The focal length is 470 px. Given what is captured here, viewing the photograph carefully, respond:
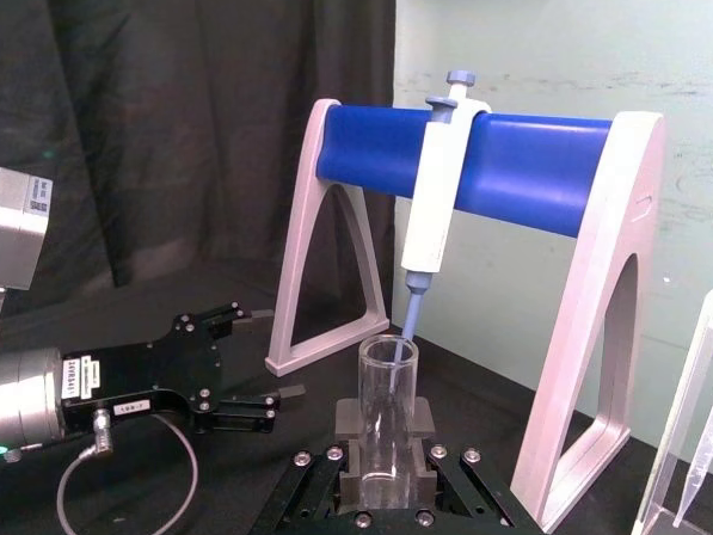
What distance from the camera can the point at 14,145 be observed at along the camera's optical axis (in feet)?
1.800

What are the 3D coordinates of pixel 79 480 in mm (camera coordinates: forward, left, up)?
(365, 219, -168)

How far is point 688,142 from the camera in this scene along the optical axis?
1.884ft

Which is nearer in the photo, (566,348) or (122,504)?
(566,348)

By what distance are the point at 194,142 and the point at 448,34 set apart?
43.9 centimetres

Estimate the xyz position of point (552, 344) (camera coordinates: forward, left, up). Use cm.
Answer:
(28.6, -11.8, -4.7)

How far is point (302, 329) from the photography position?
60.3 cm

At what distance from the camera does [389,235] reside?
0.908 meters

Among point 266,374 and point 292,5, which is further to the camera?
point 292,5

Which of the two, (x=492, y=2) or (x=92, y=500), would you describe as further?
(x=492, y=2)

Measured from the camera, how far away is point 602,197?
0.261 meters

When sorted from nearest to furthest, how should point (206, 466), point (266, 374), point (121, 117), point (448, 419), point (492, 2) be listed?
point (206, 466), point (448, 419), point (266, 374), point (121, 117), point (492, 2)

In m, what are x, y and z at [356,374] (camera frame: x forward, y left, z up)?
(0.511, 0.000, -0.116)

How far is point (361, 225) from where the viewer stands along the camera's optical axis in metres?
0.521

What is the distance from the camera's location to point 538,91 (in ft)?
2.236

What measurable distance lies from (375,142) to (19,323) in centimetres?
52.5

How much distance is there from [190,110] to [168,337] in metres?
0.463

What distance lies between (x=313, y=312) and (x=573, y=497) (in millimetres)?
379

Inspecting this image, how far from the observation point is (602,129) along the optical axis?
270 mm

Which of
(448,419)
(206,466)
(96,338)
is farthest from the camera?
(96,338)

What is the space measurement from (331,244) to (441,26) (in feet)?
1.385

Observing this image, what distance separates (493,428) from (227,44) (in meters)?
0.622

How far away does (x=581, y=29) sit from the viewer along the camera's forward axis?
2.035 feet
